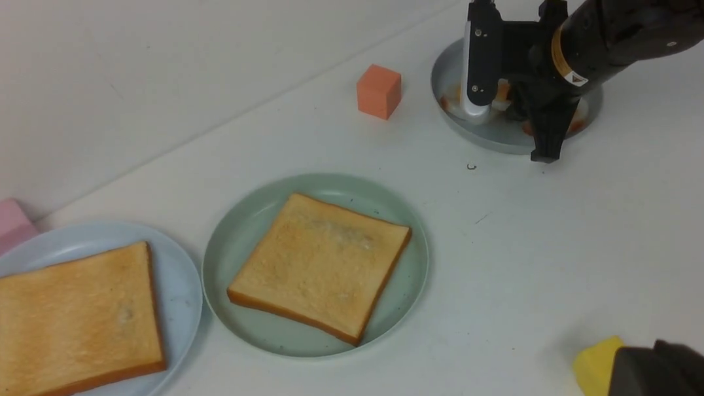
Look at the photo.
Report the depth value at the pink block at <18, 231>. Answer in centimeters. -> 49.0 cm
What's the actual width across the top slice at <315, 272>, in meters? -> 0.114 m
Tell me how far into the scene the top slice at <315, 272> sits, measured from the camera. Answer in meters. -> 0.488 m
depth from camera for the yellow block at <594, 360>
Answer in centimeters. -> 44.1 cm
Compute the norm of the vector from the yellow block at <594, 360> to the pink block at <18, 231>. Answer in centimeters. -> 47.5 cm
